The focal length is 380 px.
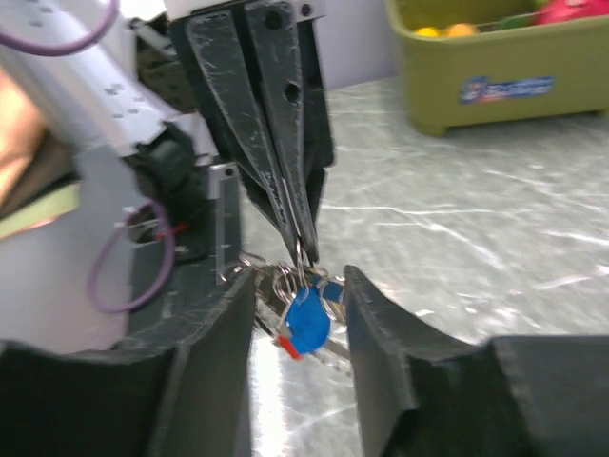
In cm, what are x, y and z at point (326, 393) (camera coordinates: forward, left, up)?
(38.4, -1.6, -17.2)

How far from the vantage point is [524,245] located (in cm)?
45.5

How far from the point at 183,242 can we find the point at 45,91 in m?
0.43

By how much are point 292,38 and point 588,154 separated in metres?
0.54

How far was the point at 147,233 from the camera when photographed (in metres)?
0.57

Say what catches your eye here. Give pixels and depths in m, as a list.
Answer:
- keys (306, 322): 0.166 m

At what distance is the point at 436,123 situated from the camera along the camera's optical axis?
58.5 cm

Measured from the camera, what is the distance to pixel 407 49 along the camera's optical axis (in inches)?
20.33

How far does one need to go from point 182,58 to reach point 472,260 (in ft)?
1.30

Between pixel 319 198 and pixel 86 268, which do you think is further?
pixel 86 268

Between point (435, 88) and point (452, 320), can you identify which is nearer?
point (452, 320)

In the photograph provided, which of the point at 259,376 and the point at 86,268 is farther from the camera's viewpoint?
the point at 86,268

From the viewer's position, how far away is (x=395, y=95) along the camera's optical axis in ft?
2.31

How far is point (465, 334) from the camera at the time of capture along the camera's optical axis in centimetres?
39.8

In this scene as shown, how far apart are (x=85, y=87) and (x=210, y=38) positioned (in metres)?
0.32

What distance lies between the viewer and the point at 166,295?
0.49 metres

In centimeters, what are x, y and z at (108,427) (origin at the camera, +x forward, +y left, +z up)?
(4.9, 2.7, -2.7)

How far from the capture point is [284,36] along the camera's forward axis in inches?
6.81
